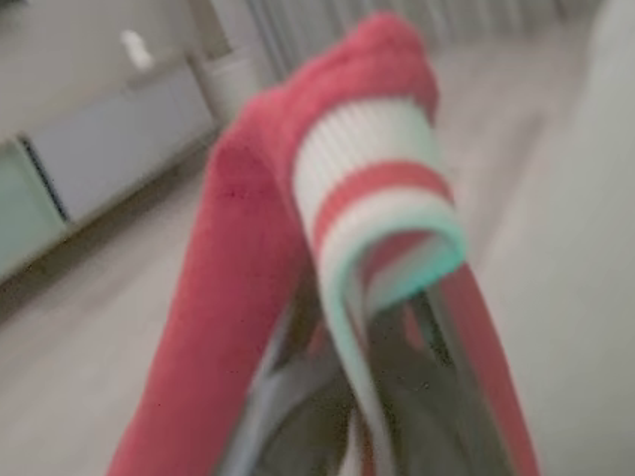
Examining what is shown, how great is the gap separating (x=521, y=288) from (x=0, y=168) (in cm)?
197.5

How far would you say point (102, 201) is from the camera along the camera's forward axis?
258.7cm

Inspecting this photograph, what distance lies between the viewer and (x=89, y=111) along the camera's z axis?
8.425ft

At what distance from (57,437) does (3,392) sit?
373 millimetres

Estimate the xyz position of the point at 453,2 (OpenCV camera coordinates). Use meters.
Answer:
(0.677, -1.180, 3.604)

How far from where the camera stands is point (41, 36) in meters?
2.869

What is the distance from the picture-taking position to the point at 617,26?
1.504 m

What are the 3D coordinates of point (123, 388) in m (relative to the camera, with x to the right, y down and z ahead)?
(-0.416, 0.323, 1.632)

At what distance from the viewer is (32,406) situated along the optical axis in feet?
5.625

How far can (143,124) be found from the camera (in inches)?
110.33

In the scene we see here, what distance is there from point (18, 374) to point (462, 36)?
2673 mm

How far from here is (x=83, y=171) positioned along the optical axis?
253.2 centimetres

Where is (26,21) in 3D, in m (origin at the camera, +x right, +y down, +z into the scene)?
(-1.104, -0.823, 2.820)

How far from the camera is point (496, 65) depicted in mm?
3037

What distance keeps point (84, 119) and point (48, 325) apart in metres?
0.770

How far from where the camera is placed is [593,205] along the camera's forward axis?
77.4 centimetres

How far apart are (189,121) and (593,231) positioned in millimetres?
2480
